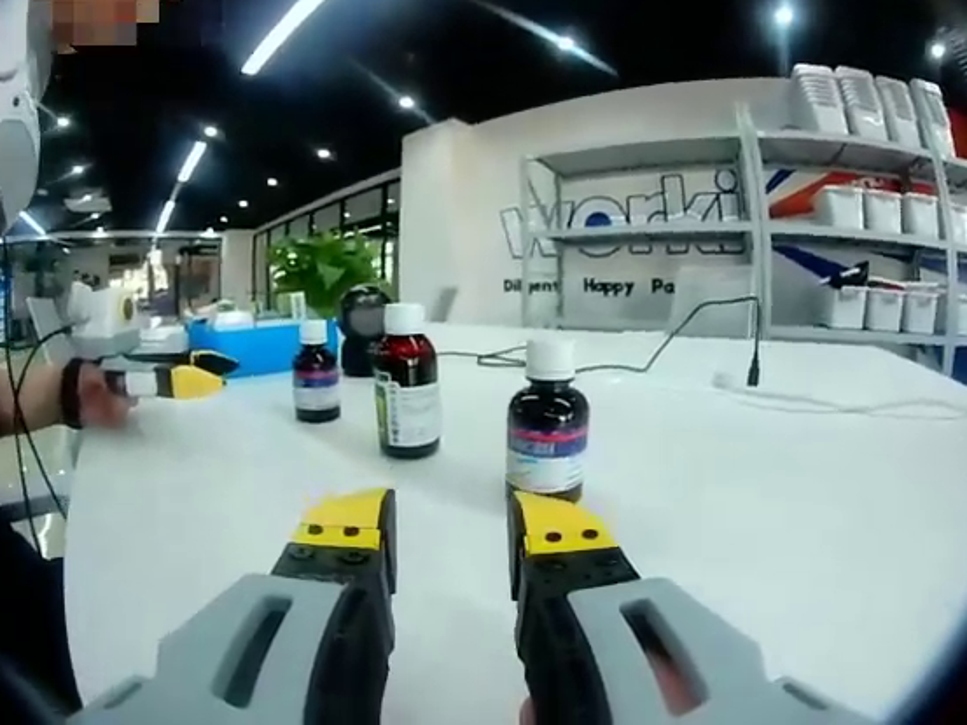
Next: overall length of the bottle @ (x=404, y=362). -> 4.5 inches
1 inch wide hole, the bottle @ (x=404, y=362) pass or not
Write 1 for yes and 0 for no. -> 0
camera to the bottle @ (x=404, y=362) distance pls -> 10.1 inches
